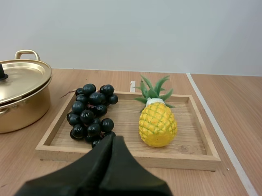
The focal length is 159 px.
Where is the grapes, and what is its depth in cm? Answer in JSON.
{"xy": [92, 112], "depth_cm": 24.5}
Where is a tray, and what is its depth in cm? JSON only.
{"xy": [127, 122], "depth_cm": 29.7}
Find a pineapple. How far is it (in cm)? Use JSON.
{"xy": [157, 124], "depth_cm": 22.0}
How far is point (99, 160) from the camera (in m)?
0.073
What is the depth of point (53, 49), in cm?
45.8
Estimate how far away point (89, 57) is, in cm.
47.0
